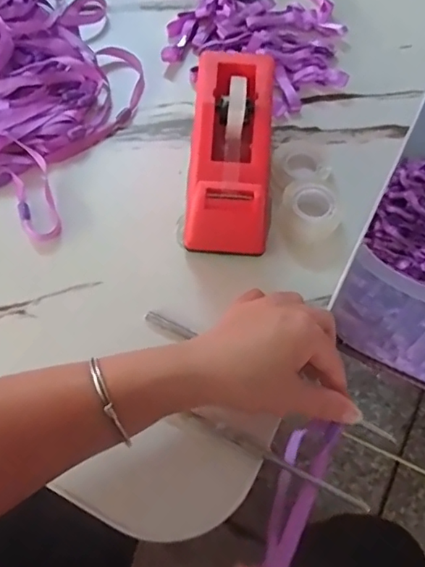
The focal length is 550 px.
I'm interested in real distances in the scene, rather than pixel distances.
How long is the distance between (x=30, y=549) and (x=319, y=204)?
1.258ft

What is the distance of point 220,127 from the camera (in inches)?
16.05

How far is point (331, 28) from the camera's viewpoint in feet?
1.795

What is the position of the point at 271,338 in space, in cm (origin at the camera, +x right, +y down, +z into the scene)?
(3.5, 3.2, 32.5)

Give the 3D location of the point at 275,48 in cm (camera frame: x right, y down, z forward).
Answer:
(5.9, -22.0, 51.9)

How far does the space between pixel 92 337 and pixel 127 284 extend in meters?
0.048

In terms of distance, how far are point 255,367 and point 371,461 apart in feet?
2.864

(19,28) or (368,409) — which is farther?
(368,409)

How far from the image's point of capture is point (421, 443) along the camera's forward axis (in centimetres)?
110.3

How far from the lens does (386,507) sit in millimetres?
1053

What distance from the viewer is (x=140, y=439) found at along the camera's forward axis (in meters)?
0.347

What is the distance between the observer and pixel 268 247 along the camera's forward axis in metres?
0.428

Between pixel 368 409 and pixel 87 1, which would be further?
pixel 368 409

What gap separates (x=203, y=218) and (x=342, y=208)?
12.5 cm

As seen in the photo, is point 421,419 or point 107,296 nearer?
point 107,296

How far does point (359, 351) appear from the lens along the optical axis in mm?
819

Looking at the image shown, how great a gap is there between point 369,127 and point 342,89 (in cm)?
4.5

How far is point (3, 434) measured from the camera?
0.864 feet

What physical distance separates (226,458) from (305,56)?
0.373 metres

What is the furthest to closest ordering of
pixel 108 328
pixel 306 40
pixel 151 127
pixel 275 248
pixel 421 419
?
pixel 421 419 → pixel 306 40 → pixel 151 127 → pixel 275 248 → pixel 108 328

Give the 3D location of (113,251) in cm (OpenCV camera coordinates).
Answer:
(-7.6, -2.4, 42.0)

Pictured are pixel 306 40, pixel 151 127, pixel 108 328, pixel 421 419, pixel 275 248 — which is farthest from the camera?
pixel 421 419

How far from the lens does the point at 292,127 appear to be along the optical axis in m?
0.490
